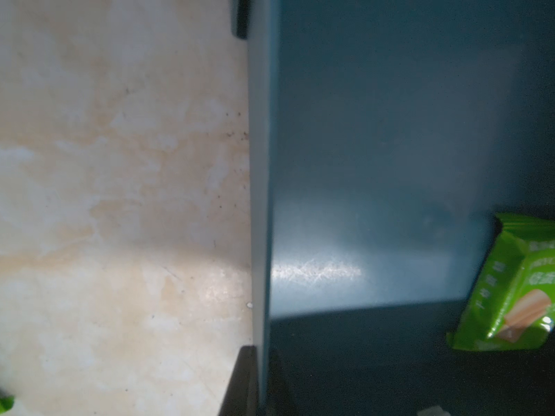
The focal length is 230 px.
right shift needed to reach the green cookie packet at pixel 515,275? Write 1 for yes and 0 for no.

1

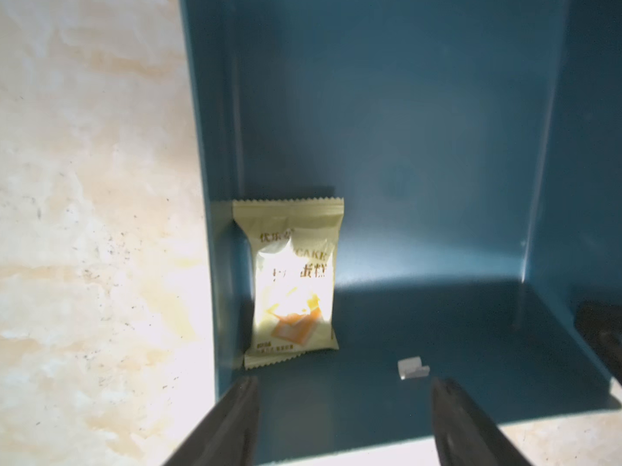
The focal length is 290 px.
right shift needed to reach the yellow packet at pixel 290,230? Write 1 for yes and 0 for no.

0

